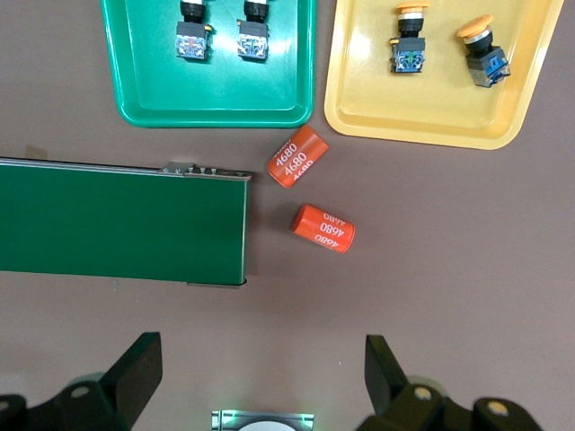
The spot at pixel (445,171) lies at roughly 50 centimetres from the camera.
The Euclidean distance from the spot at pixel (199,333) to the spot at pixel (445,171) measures 48 centimetres.
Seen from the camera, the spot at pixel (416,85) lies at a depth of 46 centimetres.
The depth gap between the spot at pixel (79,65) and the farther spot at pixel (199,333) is 15 centimetres.
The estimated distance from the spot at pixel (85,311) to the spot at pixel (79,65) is 39 centimetres.
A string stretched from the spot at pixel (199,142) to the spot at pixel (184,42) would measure 13 centimetres.
